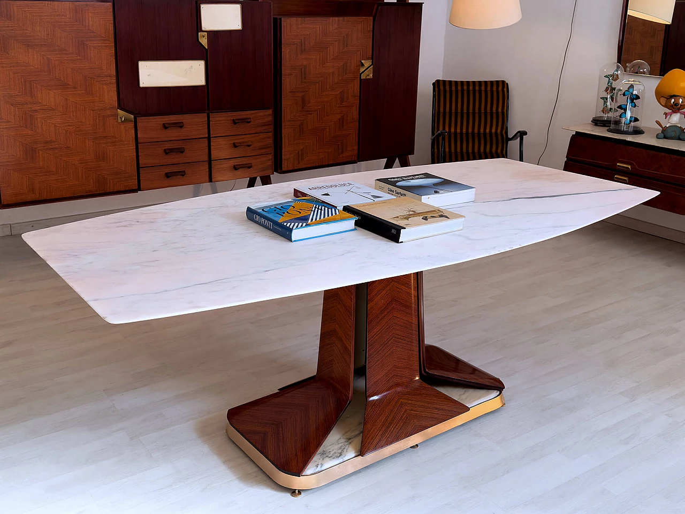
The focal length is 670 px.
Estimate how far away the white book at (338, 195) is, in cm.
209.2
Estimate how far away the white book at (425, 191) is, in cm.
213.7
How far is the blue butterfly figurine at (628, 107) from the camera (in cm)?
390.0
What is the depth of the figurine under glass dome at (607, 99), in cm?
409.6
